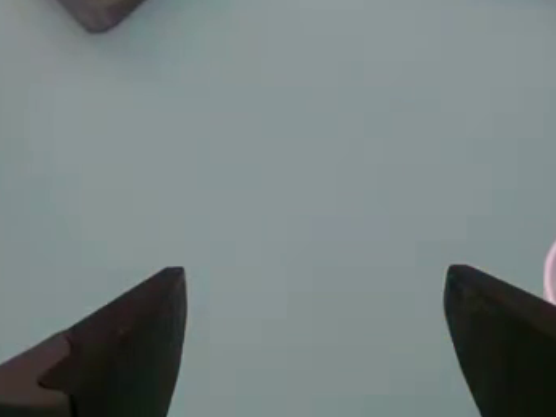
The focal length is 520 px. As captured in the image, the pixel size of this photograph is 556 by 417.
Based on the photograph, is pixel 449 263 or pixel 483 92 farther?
pixel 483 92

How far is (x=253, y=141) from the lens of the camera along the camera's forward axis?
323 mm

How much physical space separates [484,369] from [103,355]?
6.4 centimetres

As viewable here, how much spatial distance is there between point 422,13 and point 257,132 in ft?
0.422

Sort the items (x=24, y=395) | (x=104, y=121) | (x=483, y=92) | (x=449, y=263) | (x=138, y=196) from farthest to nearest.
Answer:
(x=104, y=121) > (x=138, y=196) > (x=483, y=92) > (x=449, y=263) > (x=24, y=395)

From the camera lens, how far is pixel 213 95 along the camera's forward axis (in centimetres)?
34.9

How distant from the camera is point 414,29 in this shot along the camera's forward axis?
1.061ft

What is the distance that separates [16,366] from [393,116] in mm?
269

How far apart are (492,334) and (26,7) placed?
1.643 feet

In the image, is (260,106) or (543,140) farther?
(260,106)

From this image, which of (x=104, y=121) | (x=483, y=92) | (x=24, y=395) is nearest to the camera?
(x=24, y=395)

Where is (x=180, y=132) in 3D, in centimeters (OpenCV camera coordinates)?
(-6.6, -5.1, 34.3)

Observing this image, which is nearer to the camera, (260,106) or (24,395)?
(24,395)

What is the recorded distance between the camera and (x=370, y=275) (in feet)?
0.874

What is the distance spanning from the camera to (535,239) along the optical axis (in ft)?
0.821

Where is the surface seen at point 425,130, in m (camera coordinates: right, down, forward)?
(0.082, -0.044, 0.292)

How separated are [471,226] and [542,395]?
196mm

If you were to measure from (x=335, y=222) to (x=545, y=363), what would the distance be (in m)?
0.210

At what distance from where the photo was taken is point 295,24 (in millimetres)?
355

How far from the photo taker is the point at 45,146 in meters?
0.375

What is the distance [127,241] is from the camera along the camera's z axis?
12.53 inches

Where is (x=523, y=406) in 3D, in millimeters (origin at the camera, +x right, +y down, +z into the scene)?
(37, 30, 80)

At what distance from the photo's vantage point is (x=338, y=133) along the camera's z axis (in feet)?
1.008
